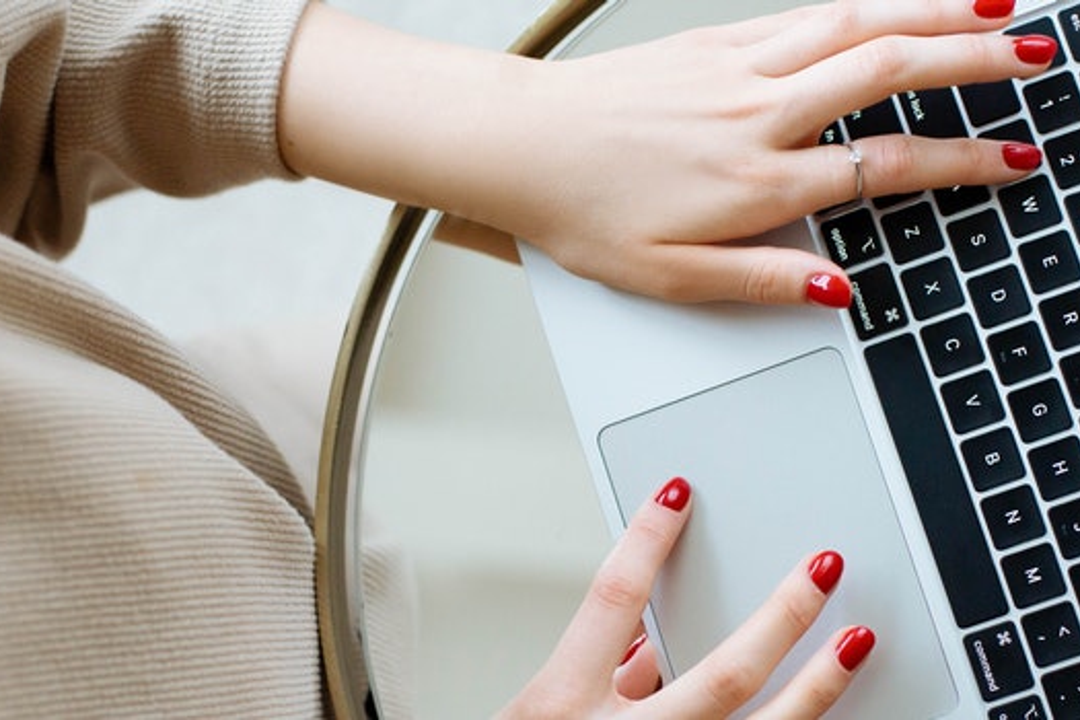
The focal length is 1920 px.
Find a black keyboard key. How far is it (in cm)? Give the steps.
Position in the image: (937, 482)
Edge pixels: (887, 340), (984, 620)
Span in the image = sqrt((984 - 887)**2 + (620 - 340)**2) = 296 px
Real span ~ 9.1 cm
Distance = focal length * real span / span in the image = 1920 * 9.1 / 296 = 59.0 cm
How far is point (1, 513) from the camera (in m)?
0.593
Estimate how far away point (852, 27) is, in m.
0.616
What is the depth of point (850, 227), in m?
0.607
